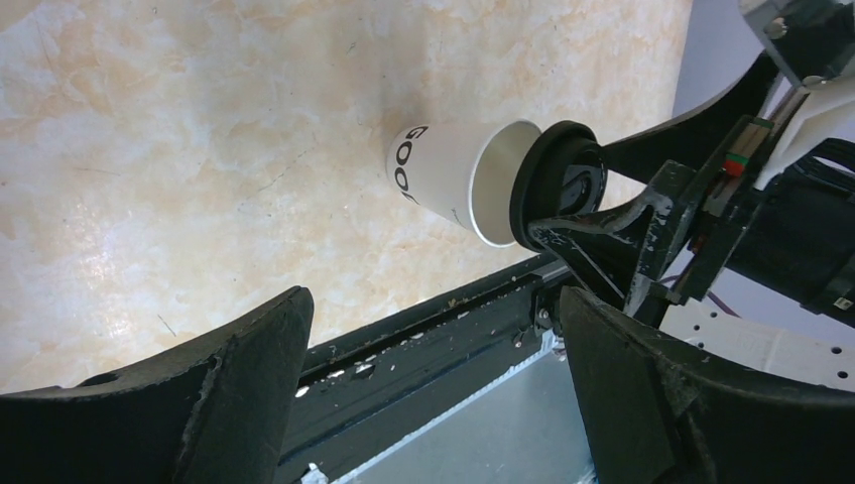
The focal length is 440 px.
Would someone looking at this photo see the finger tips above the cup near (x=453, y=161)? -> no
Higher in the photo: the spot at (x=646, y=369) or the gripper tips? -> the gripper tips
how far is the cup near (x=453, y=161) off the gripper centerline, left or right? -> right: 1.2cm
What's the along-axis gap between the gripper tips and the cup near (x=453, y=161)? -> 14.4cm
